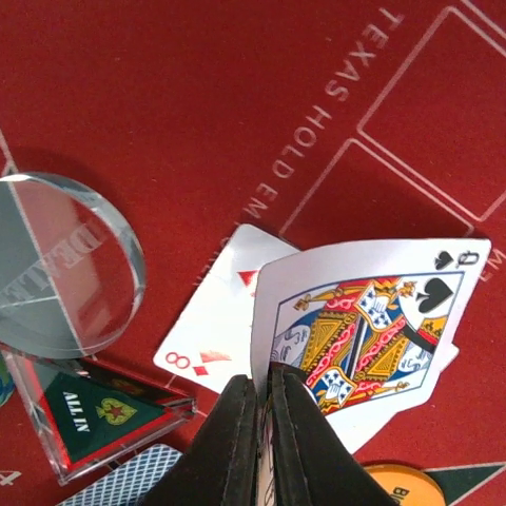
Euclidean distance to the orange disc at pixel x=407, y=485 from fingertips (mm) ... 101
